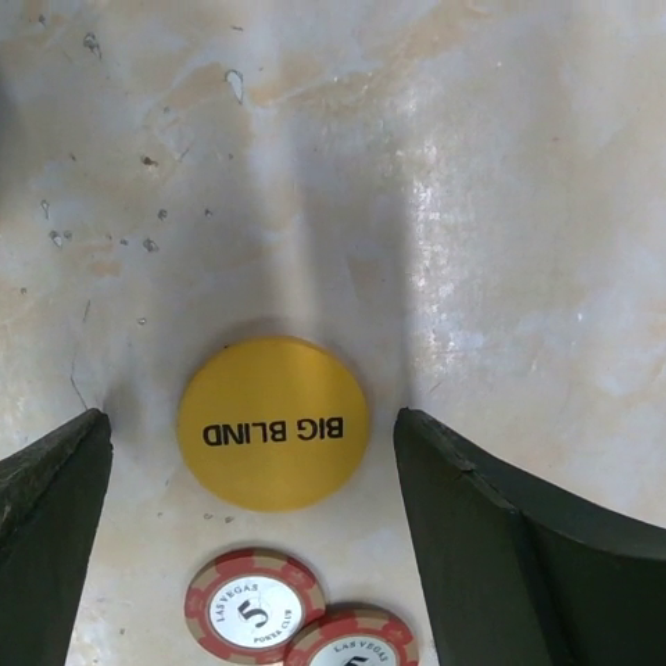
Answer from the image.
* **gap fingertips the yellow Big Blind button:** 5 mm.
